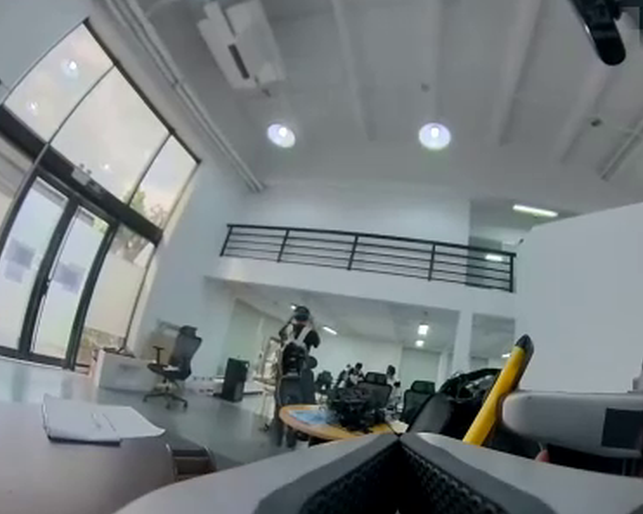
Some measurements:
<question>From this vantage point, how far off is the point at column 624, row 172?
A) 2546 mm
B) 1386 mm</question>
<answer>A) 2546 mm</answer>
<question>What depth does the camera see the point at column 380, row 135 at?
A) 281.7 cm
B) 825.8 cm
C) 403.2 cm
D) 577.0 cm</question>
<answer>C) 403.2 cm</answer>
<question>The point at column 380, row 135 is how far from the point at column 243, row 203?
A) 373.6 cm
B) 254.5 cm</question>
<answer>B) 254.5 cm</answer>
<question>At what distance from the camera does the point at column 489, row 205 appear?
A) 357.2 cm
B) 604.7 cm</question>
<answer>A) 357.2 cm</answer>
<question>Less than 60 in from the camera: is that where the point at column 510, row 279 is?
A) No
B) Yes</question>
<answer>A) No</answer>
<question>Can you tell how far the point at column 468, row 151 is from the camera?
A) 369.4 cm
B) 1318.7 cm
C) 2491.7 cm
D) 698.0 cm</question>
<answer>A) 369.4 cm</answer>
